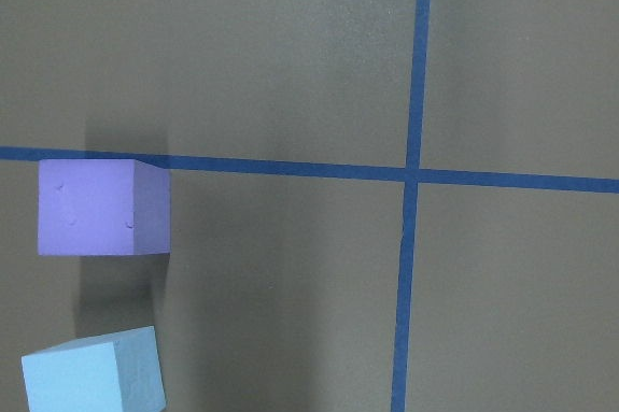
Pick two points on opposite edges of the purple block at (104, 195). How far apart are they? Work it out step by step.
Actual size ~ 6.0 cm
Edge pixels: (104, 159), (104, 255)
Size in pixels = 255 - 159 = 96 px
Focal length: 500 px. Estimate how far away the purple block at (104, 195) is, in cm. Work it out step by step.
Distance = focal length * actual size / size in pixels = 500 * 6.0 / 96 = 31.2 cm
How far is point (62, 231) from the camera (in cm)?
31.0
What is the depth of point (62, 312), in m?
0.37
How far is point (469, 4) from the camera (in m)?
0.36
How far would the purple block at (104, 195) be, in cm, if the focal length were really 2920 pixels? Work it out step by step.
Distance = focal length * actual size / size in pixels = 2920 * 6.0 / 96 = 182.5 cm
